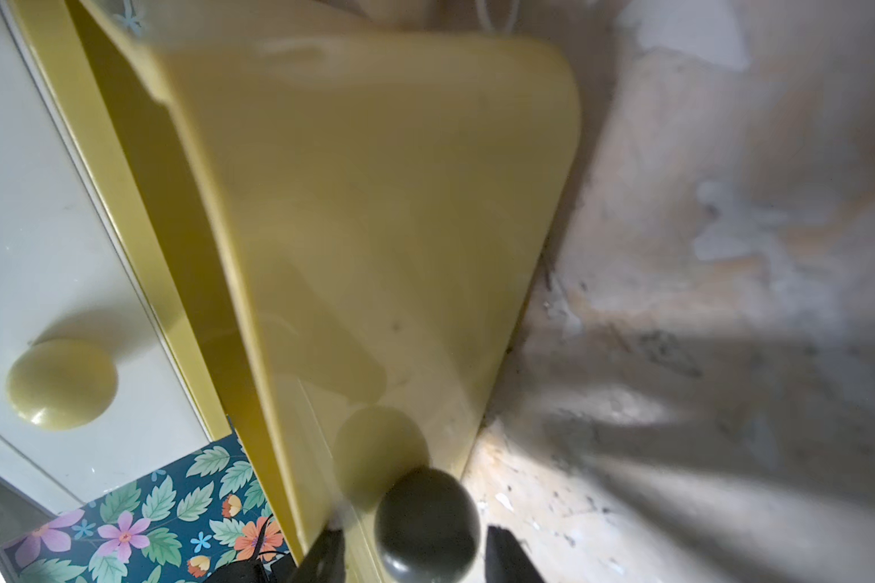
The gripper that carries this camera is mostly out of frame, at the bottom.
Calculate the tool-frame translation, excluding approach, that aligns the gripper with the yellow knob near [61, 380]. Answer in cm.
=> left: 10.9 and up: 2.1
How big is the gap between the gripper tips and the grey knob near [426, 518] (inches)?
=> 0.5
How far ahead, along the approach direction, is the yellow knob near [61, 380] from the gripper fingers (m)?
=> 0.038
